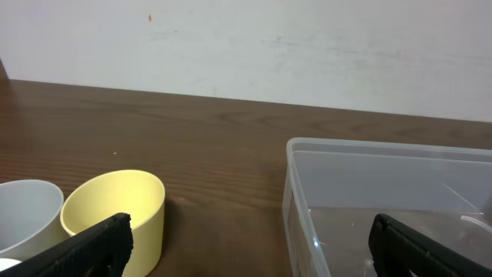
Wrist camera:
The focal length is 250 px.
Input: Which direction would be a mistaken instruction for sliding from the yellow cup at pixel (127, 191) over to the pale grey cup at pixel (31, 197) in this image, left or right?
Output: right
Input: Would sliding the pale grey cup at pixel (31, 197) leftward in the image start closing the horizontal gap to the yellow cup at pixel (127, 191)?
Output: no
